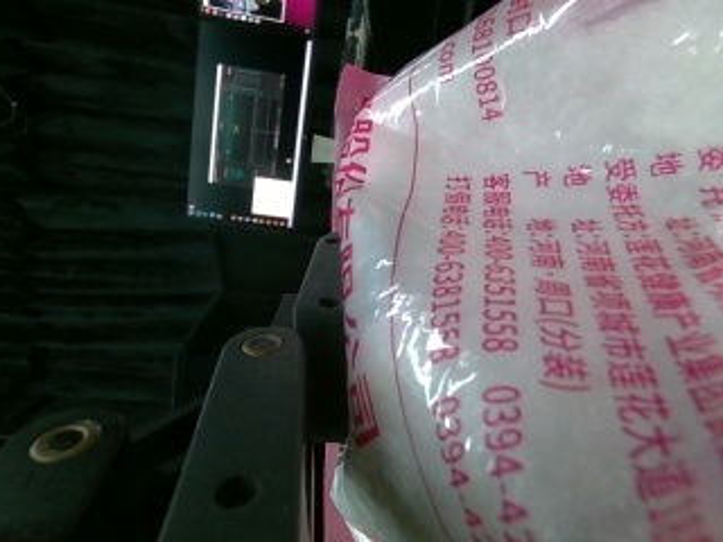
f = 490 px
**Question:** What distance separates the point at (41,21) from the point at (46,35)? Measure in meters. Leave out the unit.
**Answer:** 0.050

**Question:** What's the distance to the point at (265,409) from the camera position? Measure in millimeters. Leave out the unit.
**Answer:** 64

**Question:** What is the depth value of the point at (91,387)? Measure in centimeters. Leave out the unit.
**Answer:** 237.7

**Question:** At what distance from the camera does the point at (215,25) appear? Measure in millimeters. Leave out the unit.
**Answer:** 1722

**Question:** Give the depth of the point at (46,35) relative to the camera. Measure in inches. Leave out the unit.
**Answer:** 80.8

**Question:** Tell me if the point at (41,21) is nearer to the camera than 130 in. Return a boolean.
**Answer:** true

